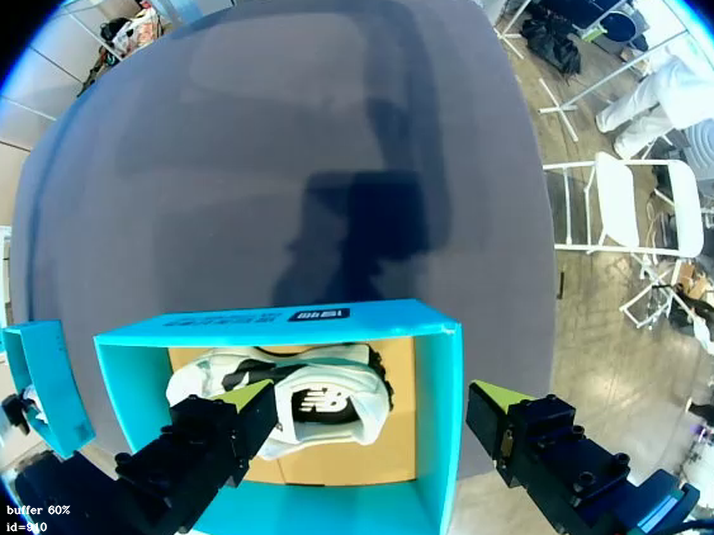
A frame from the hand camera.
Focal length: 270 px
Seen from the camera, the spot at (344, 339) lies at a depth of 184 mm.
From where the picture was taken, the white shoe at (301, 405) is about 271 mm away.
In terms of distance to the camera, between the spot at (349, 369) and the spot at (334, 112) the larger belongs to the spot at (334, 112).
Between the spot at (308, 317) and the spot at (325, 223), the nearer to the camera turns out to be the spot at (308, 317).
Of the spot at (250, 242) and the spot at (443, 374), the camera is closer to the spot at (443, 374).
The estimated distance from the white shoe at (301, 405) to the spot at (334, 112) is 372 mm.
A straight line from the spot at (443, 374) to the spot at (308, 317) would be 132 mm long.
